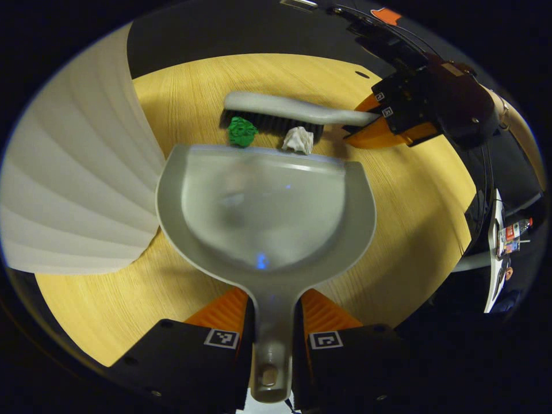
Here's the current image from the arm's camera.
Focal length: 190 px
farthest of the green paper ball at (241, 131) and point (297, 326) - the green paper ball at (241, 131)
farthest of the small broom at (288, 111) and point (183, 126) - point (183, 126)
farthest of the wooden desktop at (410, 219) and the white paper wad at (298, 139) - the wooden desktop
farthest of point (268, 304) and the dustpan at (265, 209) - the dustpan at (265, 209)
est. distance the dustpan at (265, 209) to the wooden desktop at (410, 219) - 188 mm
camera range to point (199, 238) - 141 mm
